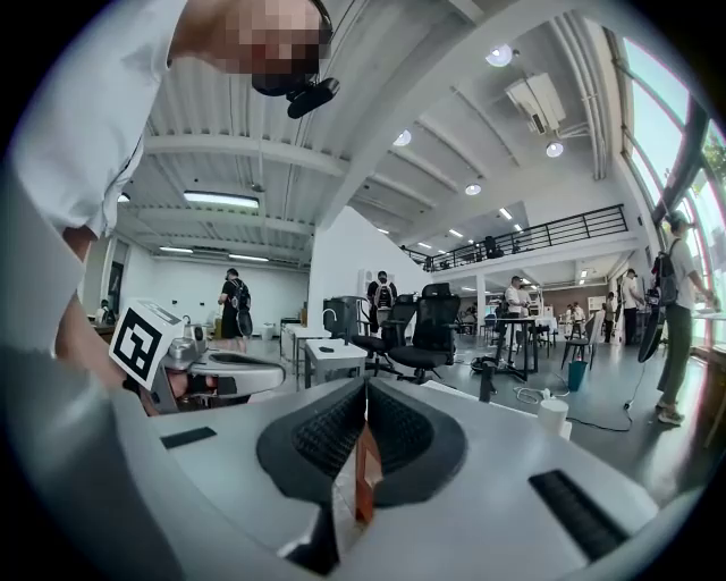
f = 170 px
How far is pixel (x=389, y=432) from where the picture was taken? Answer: ~3.2 inches
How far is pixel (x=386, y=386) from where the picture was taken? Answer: ~3.8 inches
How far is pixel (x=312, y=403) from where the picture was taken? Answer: ~2.8 inches
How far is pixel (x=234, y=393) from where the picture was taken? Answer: ~4.8 inches
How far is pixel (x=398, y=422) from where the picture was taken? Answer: ~2.9 inches
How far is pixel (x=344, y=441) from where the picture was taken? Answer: ~3.0 inches
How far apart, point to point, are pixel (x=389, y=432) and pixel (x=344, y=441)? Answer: ~1.0 inches
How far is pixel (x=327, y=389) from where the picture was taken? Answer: ~3.5 inches
